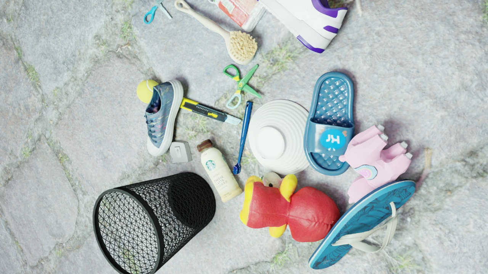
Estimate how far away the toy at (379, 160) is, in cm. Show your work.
Edge pixels: (347, 191), (412, 154)
Physical span parallel to the image plane ≈ 14.3 cm
Span in the image = sqrt((412 - 347)^2 + (191 - 154)^2) = 75 px
Focal length ≈ 350 px
Distance = focal length * physical span / span in the image = 350 * 14.3 / 75 = 66.7 cm
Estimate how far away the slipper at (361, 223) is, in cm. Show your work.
Edge pixels: (309, 267), (411, 180)
Physical span parallel to the image plane ≈ 26.7 cm
Span in the image = sqrt((411 - 309)^2 + (267 - 180)^2) = 134 px
Distance = focal length * physical span / span in the image = 350 * 26.7 / 134 = 69.7 cm
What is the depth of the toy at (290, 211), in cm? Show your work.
Edge pixels: (244, 198), (339, 215)
Physical span parallel to the image plane ≈ 20.9 cm
Span in the image = sqrt((339 - 244)^2 + (215 - 198)^2) = 97 px
Distance = focal length * physical span / span in the image = 350 * 20.9 / 97 = 75.4 cm
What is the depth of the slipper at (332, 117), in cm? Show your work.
Edge pixels: (338, 71), (323, 174)
Physical span parallel to the image plane ≈ 21.0 cm
Span in the image = sqrt((338 - 323)^2 + (174 - 71)^2) = 104 px
Distance = focal length * physical span / span in the image = 350 * 21.0 / 104 = 70.7 cm
